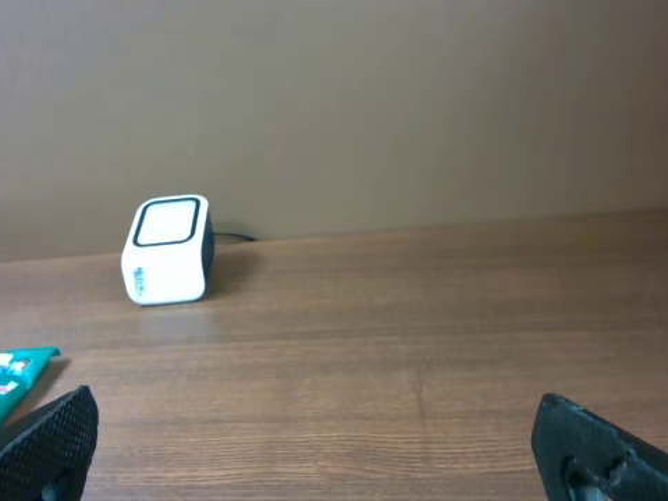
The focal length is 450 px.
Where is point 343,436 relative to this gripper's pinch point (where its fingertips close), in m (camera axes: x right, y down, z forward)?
(0.010, 0.097, 0.226)

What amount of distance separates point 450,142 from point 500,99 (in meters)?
0.077

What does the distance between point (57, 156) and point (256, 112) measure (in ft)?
0.897

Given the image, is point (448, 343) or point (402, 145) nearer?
point (448, 343)

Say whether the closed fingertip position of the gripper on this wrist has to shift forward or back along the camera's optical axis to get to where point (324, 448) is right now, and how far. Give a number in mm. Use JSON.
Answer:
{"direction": "forward", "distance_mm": 217}

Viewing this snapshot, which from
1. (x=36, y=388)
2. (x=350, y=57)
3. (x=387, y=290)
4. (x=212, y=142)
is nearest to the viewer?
(x=36, y=388)

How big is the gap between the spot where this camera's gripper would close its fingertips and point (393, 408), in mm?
266

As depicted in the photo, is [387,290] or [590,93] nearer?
[387,290]

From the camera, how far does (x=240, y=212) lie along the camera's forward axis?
62.2cm

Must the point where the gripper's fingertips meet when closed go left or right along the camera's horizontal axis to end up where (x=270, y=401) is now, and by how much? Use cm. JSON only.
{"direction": "left", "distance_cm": 4.6}

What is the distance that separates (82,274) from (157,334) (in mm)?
211

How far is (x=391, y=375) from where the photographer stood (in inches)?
14.71

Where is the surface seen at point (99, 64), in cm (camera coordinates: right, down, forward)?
(-28.4, -22.5, 53.1)

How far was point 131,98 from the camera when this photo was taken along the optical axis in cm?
54.9

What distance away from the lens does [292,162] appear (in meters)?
0.593

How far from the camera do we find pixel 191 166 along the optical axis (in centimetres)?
59.0

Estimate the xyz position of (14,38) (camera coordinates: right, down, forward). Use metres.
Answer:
(-0.379, -0.252, 0.514)

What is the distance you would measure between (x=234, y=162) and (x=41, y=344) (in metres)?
0.307

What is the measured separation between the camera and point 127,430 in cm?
33.6

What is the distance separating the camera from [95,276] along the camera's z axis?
22.77 inches

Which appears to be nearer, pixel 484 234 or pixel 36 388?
pixel 36 388

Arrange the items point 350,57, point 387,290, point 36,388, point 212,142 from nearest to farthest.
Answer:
point 36,388
point 387,290
point 350,57
point 212,142

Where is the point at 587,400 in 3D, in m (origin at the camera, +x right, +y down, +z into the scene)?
(0.186, 0.110, 0.337)

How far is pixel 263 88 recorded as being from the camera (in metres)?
0.550

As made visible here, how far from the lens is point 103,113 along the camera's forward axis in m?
0.556

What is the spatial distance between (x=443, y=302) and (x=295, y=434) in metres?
0.213

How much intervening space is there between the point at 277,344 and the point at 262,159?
270 mm
